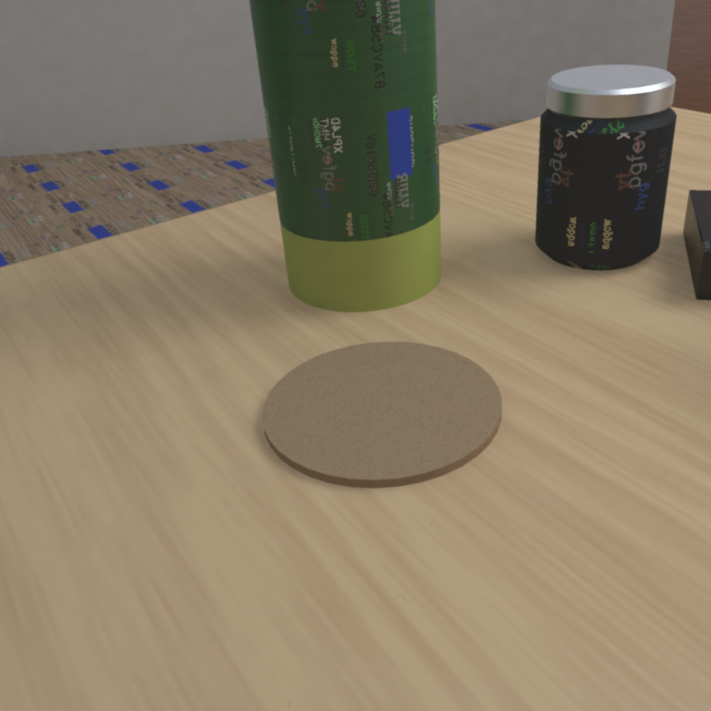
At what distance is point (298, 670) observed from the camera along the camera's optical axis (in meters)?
0.218

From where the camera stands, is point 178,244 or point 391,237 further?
point 178,244

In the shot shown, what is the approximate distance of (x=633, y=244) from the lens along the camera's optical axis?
1.340 feet

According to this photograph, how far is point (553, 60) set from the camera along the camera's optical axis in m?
3.206

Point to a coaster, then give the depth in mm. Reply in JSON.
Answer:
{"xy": [382, 414], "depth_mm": 314}

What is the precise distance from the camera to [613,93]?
1.216ft

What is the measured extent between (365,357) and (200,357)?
0.273 ft

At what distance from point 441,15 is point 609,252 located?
304.2 centimetres

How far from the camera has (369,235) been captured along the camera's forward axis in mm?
380

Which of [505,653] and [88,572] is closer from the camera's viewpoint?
[505,653]

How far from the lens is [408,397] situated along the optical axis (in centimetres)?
32.3

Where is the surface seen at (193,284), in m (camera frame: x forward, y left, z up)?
(0.449, 0.095, 0.042)

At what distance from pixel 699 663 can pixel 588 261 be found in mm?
248

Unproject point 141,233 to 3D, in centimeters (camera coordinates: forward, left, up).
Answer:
(52.8, 14.8, 8.4)

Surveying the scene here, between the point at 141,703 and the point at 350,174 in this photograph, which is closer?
the point at 141,703

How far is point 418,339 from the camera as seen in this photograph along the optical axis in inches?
14.68

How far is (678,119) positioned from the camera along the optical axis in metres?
0.660

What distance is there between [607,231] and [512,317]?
0.242 ft
